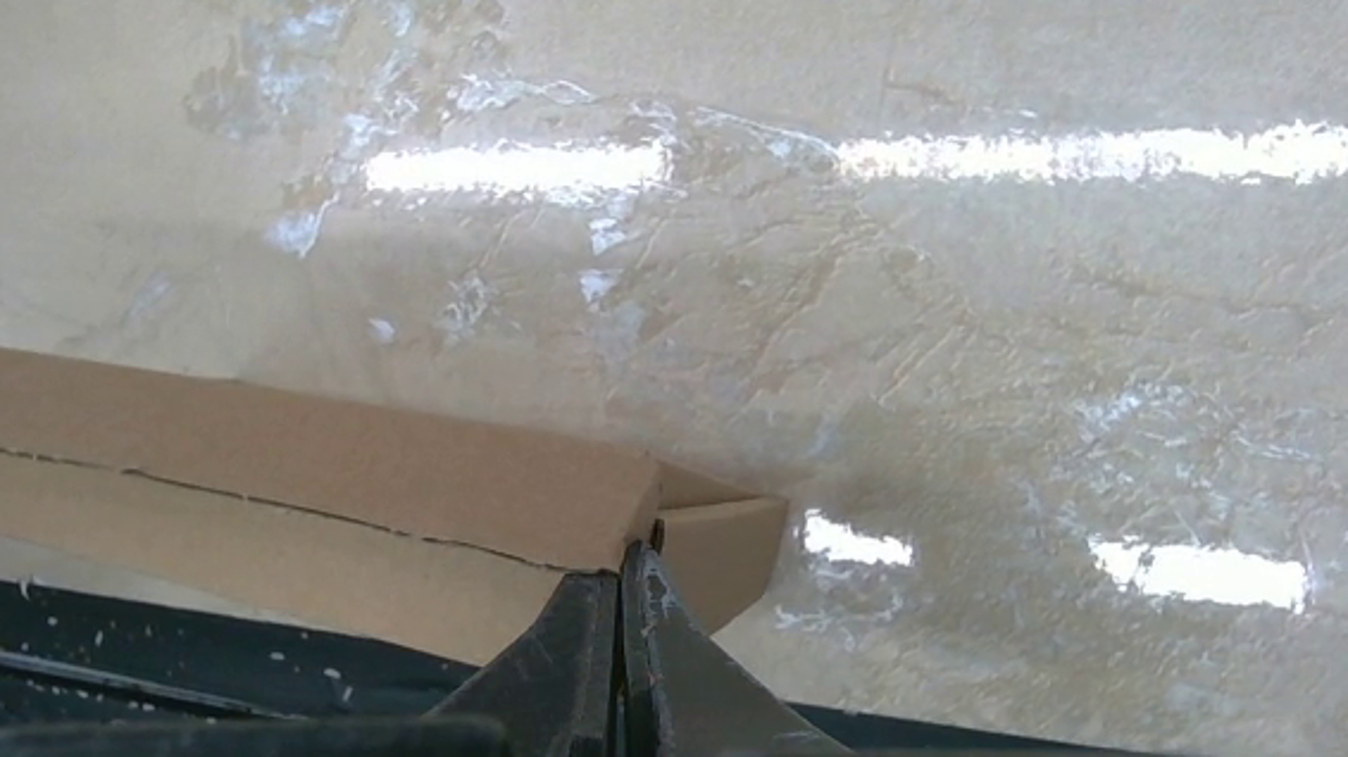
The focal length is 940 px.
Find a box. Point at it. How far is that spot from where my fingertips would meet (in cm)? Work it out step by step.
Where the fingertips would meet: pixel (619, 570), depth ≈ 14.9 cm
Box: pixel (410, 527), depth ≈ 15.3 cm
Ahead = object depth - fingertip depth = 15.3 - 14.9 = 0.4 cm
Right of the fingertips ≈ -3.4 cm
Down from the fingertips ≈ -0.6 cm
Total distance = √(ahead² + right² + down²) = √(0.4² + (-3.4)² + (-0.6)²) = 3.5 cm
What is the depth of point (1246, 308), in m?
0.230
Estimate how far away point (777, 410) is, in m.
0.272
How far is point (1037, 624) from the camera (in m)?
0.256
